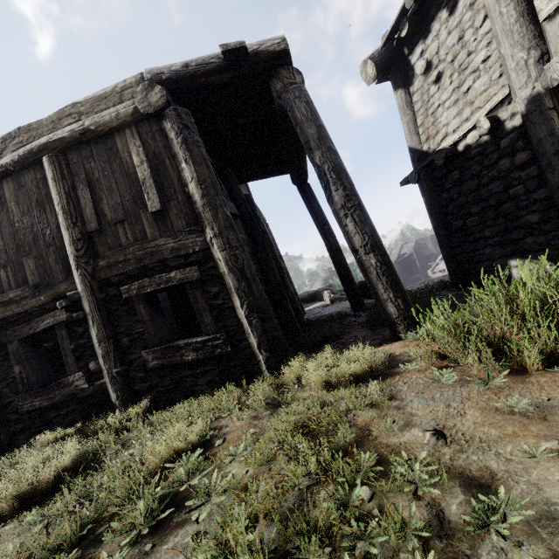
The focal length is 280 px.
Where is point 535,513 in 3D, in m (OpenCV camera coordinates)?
(1.03, 0.94, 1.12)

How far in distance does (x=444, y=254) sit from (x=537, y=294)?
4.69 m

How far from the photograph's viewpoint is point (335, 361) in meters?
3.55

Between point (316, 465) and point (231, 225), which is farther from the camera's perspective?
point (231, 225)

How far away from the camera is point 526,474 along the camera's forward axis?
4.27 ft

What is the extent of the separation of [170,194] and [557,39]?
6.15 metres

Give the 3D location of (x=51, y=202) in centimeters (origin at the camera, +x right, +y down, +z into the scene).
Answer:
(-409, -138, 500)

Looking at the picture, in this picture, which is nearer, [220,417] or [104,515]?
[104,515]

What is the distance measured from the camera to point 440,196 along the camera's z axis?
6555mm

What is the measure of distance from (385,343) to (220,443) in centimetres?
263

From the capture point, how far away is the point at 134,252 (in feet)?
15.2

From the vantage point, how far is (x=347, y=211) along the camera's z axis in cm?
410

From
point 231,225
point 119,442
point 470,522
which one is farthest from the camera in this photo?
point 231,225

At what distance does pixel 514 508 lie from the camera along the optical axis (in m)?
1.14

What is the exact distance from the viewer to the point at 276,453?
2.09 metres

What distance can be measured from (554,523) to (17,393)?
22.3 feet

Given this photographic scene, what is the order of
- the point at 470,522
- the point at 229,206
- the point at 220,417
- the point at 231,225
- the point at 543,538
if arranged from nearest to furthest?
the point at 543,538, the point at 470,522, the point at 220,417, the point at 231,225, the point at 229,206

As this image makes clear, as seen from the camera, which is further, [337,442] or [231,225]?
[231,225]

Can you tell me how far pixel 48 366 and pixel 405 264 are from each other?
50840 millimetres

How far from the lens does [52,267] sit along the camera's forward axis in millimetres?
4953

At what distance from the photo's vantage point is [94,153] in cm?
491

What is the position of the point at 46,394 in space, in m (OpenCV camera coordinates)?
(-3.88, 1.92, 4.66)

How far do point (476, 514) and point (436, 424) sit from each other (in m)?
0.76
